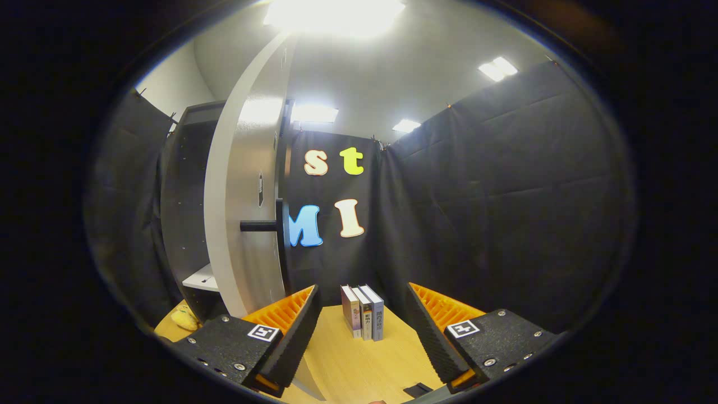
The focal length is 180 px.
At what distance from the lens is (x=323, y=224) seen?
64.4 centimetres

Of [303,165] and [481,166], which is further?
[303,165]

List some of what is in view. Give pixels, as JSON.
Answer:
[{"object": "door", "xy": [239, 215]}]

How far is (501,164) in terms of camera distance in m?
0.291

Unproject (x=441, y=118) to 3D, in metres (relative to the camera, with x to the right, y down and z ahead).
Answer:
(0.245, -0.301, 0.443)

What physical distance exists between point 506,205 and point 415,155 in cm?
36.9

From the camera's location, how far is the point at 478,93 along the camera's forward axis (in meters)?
0.302

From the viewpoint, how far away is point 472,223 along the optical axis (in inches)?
14.35

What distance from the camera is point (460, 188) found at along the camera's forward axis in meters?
0.401

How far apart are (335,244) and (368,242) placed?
5.09 inches

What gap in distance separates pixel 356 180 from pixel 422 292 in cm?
66.9

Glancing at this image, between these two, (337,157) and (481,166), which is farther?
(337,157)

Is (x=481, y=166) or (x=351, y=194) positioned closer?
(x=481, y=166)

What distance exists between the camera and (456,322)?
0.068 m

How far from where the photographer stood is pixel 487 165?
1.059ft

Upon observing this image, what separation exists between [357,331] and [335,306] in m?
0.183

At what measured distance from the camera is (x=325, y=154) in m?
0.752

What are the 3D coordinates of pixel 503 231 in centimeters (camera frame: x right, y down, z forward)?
(30.2, 6.0, 28.7)
